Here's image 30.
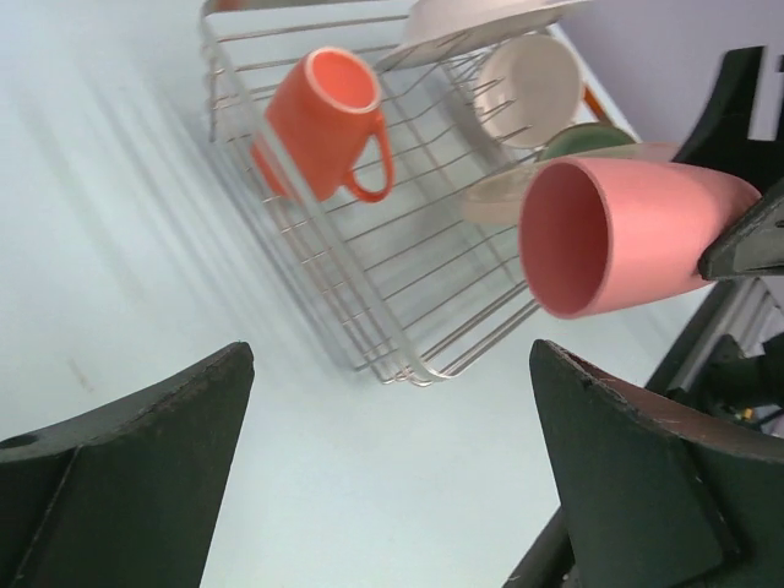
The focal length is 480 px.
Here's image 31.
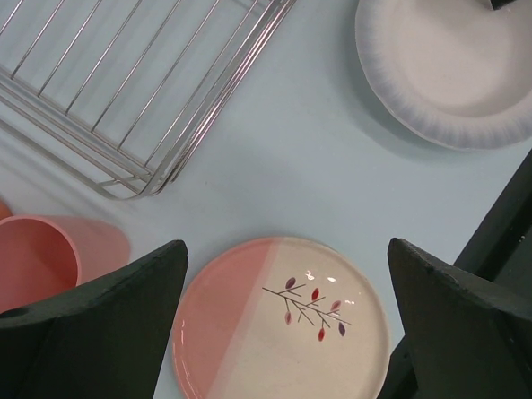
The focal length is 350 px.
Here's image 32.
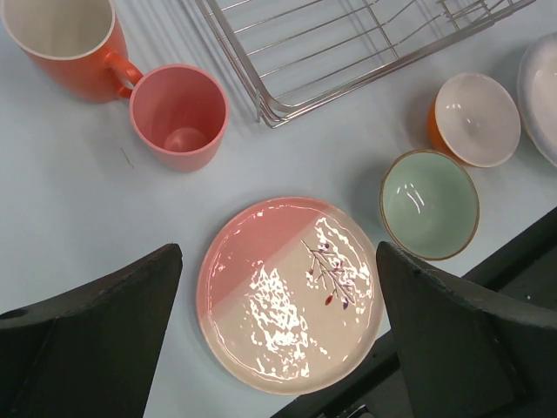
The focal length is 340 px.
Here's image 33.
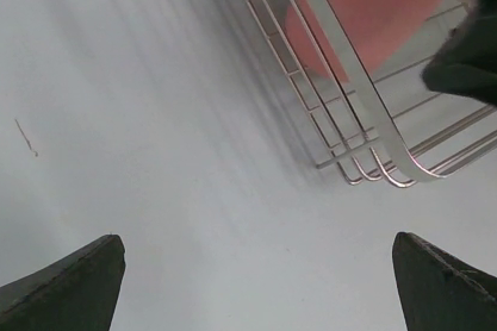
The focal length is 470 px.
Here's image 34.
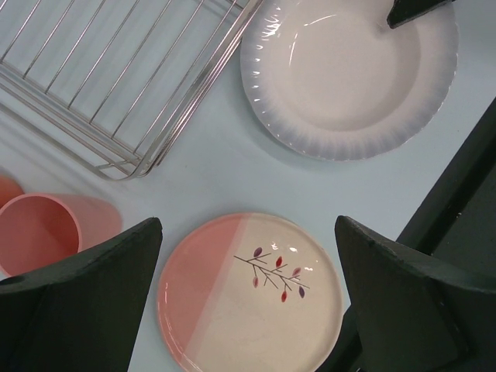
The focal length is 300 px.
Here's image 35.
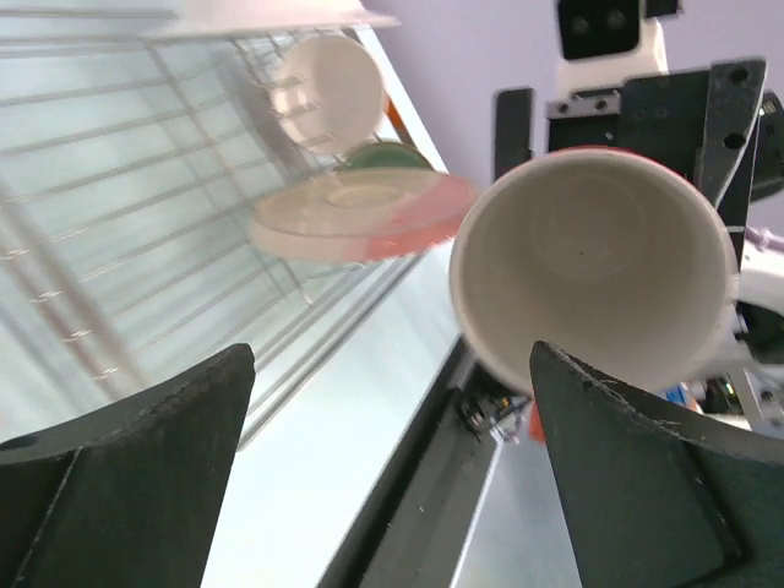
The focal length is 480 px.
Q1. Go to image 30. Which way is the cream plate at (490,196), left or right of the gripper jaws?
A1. right

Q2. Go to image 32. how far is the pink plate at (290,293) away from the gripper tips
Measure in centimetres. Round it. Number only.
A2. 23

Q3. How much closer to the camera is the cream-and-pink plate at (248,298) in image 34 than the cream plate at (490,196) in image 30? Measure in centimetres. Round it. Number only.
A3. 7

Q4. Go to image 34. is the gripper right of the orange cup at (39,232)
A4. yes

